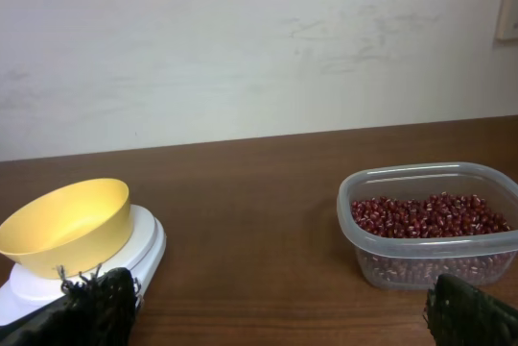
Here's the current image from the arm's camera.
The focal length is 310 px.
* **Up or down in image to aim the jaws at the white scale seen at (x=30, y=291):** down
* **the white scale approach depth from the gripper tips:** 14 cm
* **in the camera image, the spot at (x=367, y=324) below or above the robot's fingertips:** below
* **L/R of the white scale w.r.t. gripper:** left
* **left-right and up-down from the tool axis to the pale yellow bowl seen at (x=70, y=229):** left 25 cm, then down 13 cm
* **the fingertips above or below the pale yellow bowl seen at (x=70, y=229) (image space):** below
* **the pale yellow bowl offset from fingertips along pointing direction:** 22 cm
